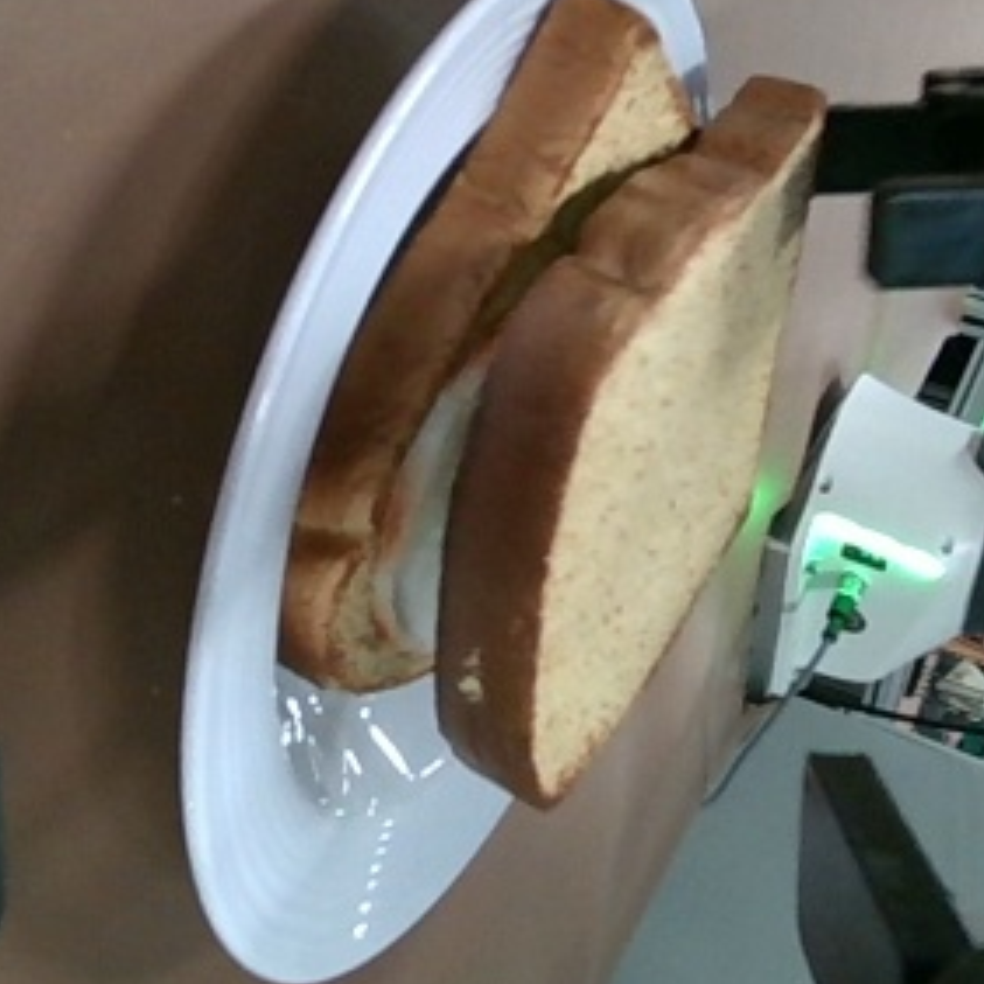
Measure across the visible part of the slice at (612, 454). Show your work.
Physical span: about 13.1 cm
Edge pixels: (519, 796), (698, 140)
Span in pixels = sqrt((698 - 519)^2 + (796 - 140)^2) = 680 px
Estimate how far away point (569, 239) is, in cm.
25.3
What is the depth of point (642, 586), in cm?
26.7
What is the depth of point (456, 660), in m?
0.236
